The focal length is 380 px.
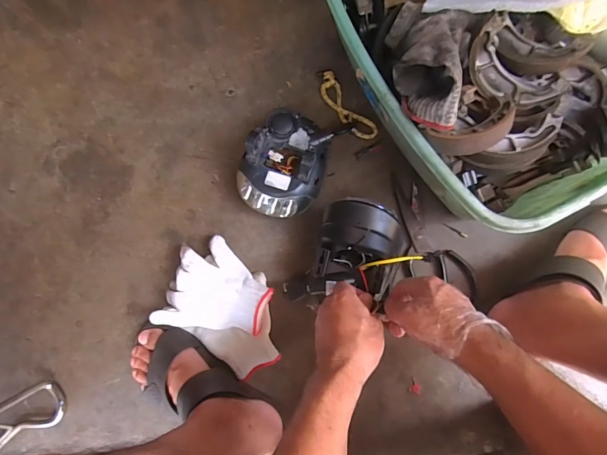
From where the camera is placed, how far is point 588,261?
456 millimetres

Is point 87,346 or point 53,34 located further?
point 53,34

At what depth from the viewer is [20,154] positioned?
0.643 m

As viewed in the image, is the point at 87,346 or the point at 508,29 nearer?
the point at 508,29

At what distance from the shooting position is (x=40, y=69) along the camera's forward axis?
65.8cm

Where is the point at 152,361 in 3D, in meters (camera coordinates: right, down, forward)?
(-0.215, 0.190, 0.540)

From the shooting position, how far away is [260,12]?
0.620 meters

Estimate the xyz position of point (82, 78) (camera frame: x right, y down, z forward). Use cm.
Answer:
(-37.8, -25.4, 64.9)

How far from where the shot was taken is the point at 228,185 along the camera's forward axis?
1.945 ft

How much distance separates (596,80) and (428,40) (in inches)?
8.79

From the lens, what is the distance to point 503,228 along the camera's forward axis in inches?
15.16

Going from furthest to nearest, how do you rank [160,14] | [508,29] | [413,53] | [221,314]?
1. [160,14]
2. [221,314]
3. [508,29]
4. [413,53]

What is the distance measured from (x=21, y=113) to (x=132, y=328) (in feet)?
1.366

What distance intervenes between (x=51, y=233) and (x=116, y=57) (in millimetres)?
314

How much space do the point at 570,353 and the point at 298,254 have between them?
0.344 metres

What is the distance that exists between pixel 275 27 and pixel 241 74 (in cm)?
9.5

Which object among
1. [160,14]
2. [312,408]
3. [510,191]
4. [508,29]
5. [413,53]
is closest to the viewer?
[312,408]

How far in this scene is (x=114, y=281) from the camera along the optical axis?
0.600m

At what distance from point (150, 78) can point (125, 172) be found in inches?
6.49

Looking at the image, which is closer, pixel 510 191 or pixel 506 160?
pixel 506 160

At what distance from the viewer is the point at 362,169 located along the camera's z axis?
57.1cm

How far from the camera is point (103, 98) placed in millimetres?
642

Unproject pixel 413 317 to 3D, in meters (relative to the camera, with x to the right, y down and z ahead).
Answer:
(0.108, 0.088, 0.371)
